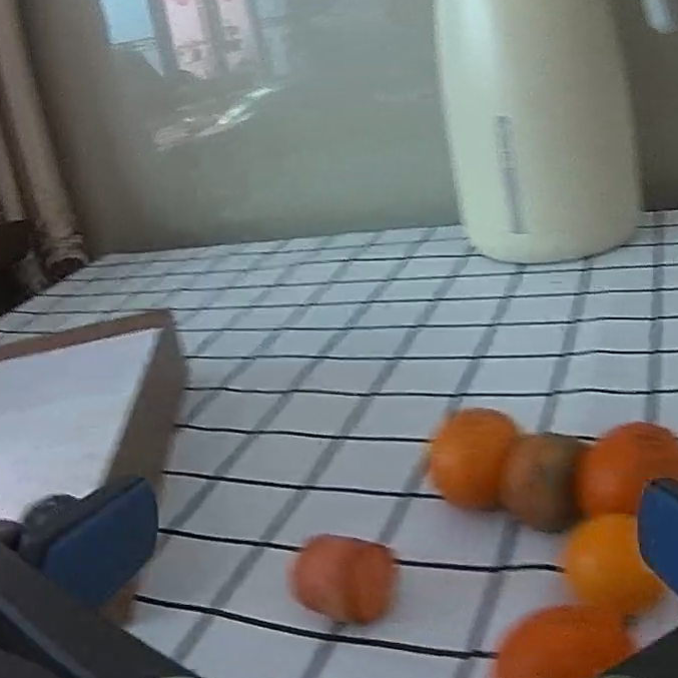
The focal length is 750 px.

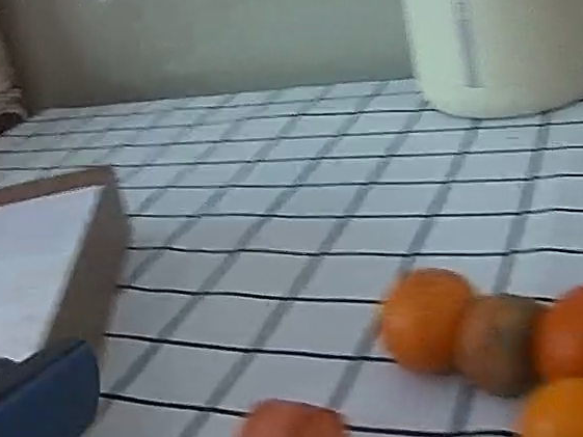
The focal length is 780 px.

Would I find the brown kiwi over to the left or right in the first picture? right
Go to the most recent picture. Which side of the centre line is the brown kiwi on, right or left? right
